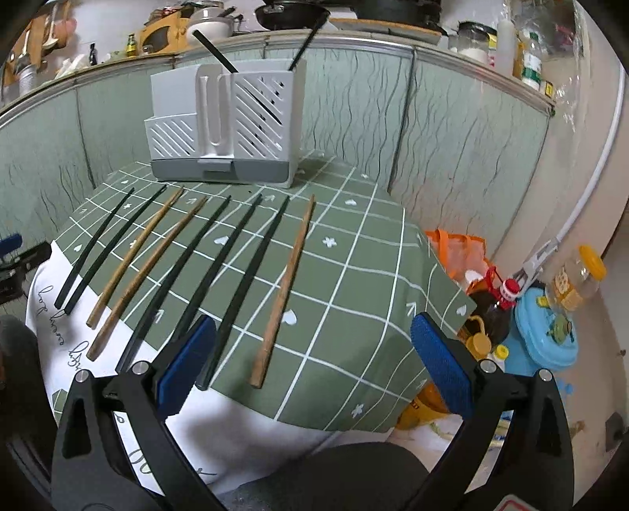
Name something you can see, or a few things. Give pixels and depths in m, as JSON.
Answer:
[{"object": "cutlery drainer", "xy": [228, 125], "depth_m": 0.277}]

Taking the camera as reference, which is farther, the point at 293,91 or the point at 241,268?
the point at 293,91

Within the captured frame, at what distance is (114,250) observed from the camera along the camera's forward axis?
0.682 feet

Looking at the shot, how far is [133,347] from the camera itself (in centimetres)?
13.6

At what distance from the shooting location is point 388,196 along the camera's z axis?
345 mm

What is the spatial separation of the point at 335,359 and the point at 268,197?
222 mm

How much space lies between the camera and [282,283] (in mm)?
200

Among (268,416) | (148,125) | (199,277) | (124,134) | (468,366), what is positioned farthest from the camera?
(124,134)

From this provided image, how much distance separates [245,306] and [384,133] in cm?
62.7

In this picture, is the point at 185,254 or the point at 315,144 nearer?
the point at 185,254

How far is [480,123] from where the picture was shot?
46.4 cm

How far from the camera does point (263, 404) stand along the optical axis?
12.5cm

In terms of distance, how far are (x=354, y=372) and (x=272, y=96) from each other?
11.67 inches

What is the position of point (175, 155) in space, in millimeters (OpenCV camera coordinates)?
(-207, -146, 306)

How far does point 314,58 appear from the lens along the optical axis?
1.755 feet

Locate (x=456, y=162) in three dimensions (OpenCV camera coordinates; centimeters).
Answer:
(40.8, -25.1, 56.2)

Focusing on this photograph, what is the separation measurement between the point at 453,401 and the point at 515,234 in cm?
77.8

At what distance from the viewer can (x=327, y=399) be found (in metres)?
0.141
